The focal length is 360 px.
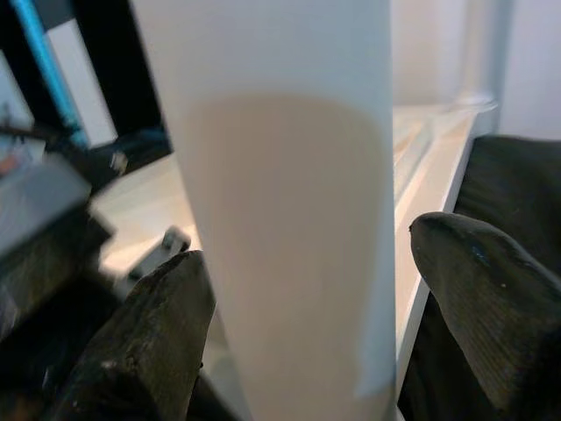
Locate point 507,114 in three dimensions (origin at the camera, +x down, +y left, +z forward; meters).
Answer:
(-0.125, -0.306, 0.478)

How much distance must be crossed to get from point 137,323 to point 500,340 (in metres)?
0.065

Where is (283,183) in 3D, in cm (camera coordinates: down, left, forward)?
(-0.4, 0.0, 6.8)

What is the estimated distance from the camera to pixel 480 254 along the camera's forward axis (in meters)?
0.071

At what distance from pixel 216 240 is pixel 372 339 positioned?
0.046m

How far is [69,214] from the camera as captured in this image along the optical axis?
3.50 inches

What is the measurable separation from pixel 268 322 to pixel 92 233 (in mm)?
53

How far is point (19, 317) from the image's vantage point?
0.249 feet

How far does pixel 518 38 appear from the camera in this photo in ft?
1.484

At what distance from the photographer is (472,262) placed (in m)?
0.071

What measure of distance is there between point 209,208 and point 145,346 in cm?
2.8

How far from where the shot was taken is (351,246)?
76 mm

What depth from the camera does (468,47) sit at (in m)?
0.488

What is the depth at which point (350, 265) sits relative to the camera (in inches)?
3.06

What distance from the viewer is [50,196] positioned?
8.7cm

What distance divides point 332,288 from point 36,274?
6.6 centimetres

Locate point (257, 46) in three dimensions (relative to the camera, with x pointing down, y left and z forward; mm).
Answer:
(-28, 4, 61)

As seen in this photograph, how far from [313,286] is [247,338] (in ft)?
0.076
